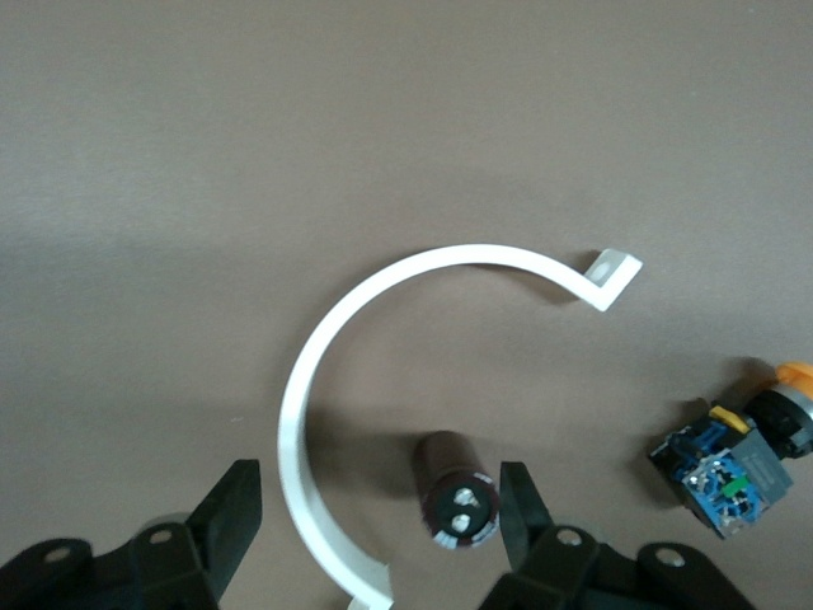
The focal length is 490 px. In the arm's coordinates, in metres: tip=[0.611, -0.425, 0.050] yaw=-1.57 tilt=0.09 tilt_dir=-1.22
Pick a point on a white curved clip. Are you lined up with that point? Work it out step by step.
White curved clip: pixel (377, 284)
Where the gripper would land: (377, 444)
Offset right in the image ~ 0.001 m
Offset up in the image ~ 0.071 m
Image right, in the arm's axes = (cos(yaw), sin(yaw)) = (cos(-1.57), sin(-1.57)) = (0.001, -1.000)
Image up, in the arm's axes = (-sin(yaw), cos(yaw)) = (1.000, 0.001)
Move = offset right * image right + offset up * image up = 0.001 * (0.001, -1.000) + 0.071 * (1.000, 0.001) = (0.071, -0.001) m
New position = tip + move = (0.611, -0.425) + (0.071, -0.001) = (0.682, -0.426) m
Length of the move = sqrt(0.071**2 + (-0.001)**2) = 0.071 m
Lined up (within 0.02 m)? 0.071 >= 0.02, so no
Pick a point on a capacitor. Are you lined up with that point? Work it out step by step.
Capacitor: pixel (460, 497)
Where the gripper would land: (377, 444)
Offset right in the image ~ 0.028 m
Offset up in the image ~ -0.004 m
Image right, in the arm's axes = (cos(yaw), sin(yaw)) = (cos(-1.57), sin(-1.57)) = (0.001, -1.000)
Image up, in the arm's axes = (-sin(yaw), cos(yaw)) = (1.000, 0.001)
Move = offset right * image right + offset up * image up = 0.028 * (0.001, -1.000) + (-0.004) * (1.000, 0.001) = (-0.004, -0.028) m
New position = tip + move = (0.611, -0.425) + (-0.004, -0.028) = (0.607, -0.453) m
Length of the move = sqrt((-0.004)**2 + (-0.028)**2) = 0.028 m
Lined up (within 0.02 m)? 0.028 >= 0.02, so no
